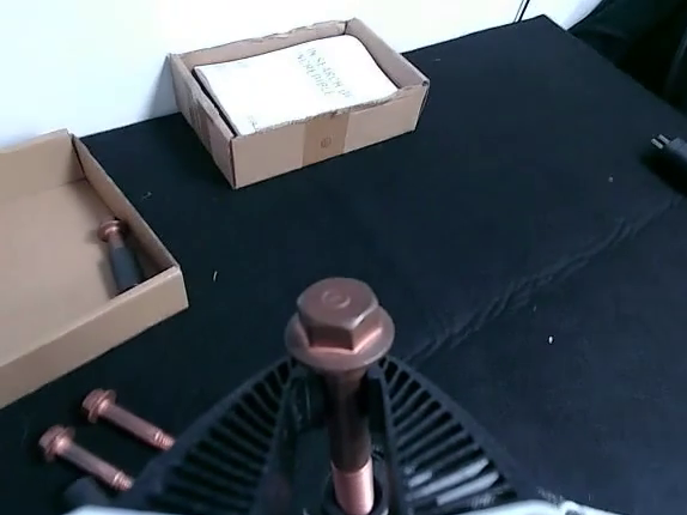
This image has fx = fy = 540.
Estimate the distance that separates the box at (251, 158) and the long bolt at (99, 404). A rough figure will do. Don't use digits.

Eight inches.

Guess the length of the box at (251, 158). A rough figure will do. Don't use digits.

Eight inches.

